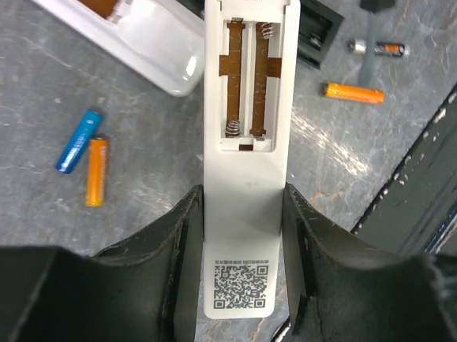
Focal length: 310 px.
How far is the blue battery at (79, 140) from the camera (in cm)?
18.9
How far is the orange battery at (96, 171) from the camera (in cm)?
19.8
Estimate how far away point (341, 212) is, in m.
0.230
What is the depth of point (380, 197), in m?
0.233
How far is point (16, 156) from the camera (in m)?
0.193
